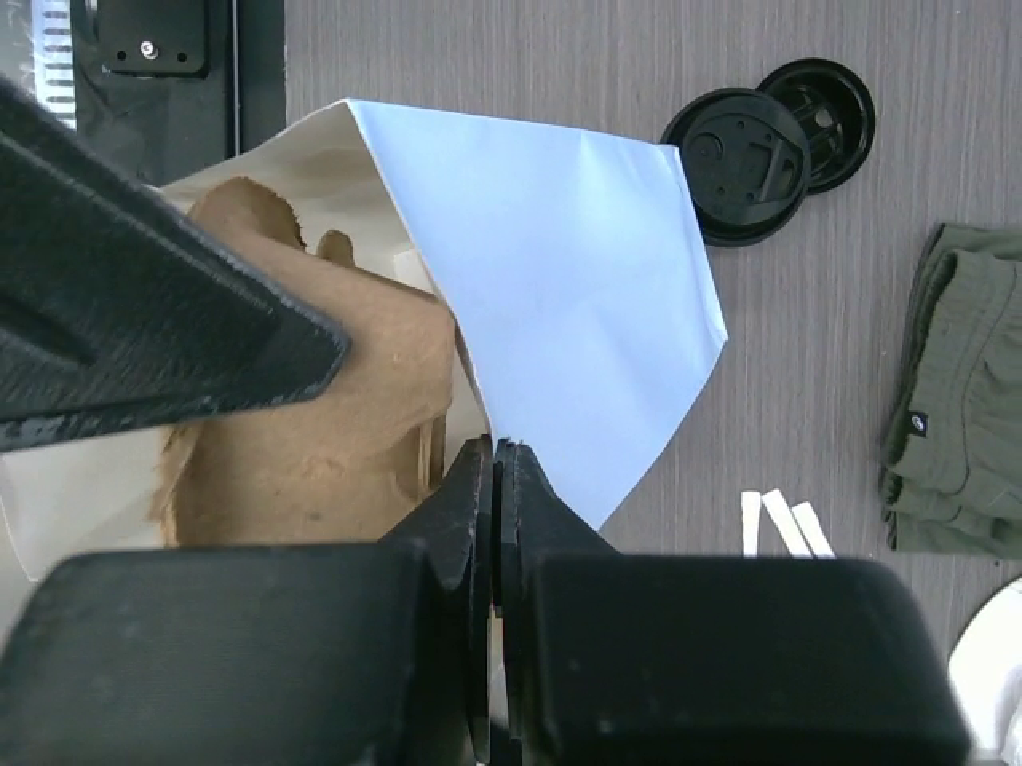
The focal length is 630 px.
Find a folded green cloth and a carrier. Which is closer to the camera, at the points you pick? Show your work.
Folded green cloth: pixel (958, 415), depth ≈ 42.8 cm
Carrier: pixel (305, 463), depth ≈ 11.8 cm
Comparison: 11.8 < 42.8
Closer: carrier
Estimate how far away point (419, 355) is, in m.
0.129
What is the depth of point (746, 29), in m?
0.439
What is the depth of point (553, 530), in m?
0.090
